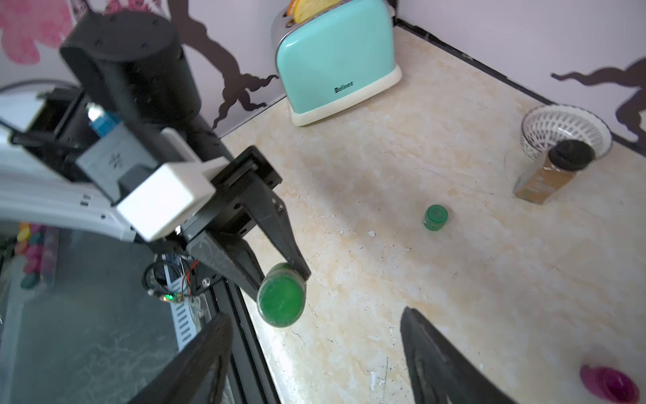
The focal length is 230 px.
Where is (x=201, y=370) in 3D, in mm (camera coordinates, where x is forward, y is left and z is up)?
(73, 36, -53)

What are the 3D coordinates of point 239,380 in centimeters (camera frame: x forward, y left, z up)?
(36.8, 12.3, -28.2)

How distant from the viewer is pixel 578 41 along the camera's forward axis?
412 millimetres

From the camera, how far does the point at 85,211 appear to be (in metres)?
0.319

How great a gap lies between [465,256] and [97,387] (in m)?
0.672

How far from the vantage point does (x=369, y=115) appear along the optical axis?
0.551m

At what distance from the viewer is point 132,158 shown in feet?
0.324

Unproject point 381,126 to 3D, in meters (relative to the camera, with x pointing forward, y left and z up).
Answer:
(0.528, -0.156, 0.148)

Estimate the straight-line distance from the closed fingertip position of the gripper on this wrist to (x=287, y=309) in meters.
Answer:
0.063

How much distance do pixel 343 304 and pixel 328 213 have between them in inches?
6.26

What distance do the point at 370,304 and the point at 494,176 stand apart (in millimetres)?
319

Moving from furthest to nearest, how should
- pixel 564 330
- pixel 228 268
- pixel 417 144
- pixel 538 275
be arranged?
pixel 417 144 → pixel 538 275 → pixel 564 330 → pixel 228 268

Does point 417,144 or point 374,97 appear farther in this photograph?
point 374,97

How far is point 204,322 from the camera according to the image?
412 mm

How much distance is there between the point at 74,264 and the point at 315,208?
58.8cm

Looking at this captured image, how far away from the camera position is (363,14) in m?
0.421

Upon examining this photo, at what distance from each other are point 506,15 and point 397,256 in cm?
53.4

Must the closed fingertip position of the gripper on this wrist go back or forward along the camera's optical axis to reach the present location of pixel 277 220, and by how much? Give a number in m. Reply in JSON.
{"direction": "forward", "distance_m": 0.077}

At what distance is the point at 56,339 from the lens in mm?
459

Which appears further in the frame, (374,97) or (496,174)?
(374,97)

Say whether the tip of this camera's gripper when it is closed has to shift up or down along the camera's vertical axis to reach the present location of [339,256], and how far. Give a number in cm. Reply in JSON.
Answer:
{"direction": "down", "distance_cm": 5.4}

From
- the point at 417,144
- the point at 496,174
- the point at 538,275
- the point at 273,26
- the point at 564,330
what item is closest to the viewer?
the point at 564,330

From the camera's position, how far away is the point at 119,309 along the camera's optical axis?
45.9 centimetres

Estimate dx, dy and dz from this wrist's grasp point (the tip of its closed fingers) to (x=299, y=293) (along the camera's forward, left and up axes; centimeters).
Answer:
(5.8, 1.1, -1.2)

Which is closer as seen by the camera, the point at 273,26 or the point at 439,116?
the point at 439,116

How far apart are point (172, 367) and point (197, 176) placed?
0.078 metres

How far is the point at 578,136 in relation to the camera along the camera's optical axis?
15.30 inches
